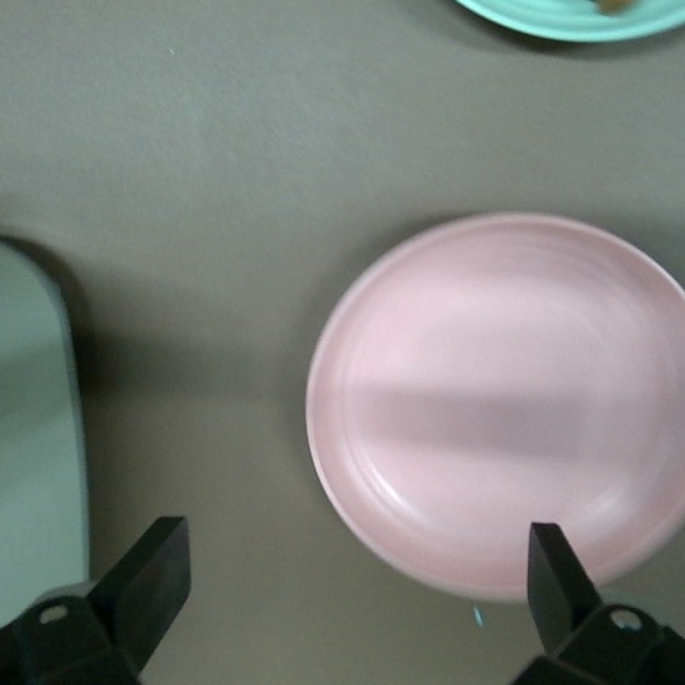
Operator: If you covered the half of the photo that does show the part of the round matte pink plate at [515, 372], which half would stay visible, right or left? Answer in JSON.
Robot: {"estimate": "left"}
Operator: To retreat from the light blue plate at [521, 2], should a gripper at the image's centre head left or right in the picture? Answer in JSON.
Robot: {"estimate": "left"}
